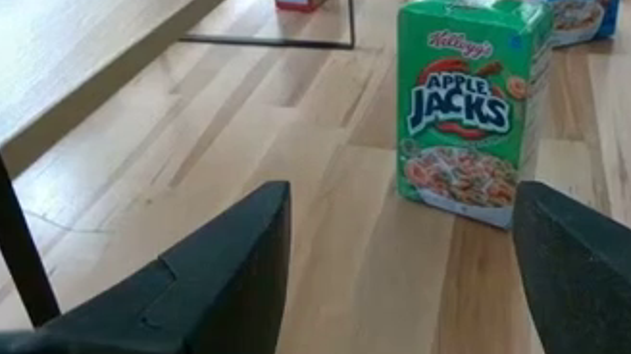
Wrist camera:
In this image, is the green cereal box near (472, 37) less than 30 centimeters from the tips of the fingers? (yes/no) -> yes
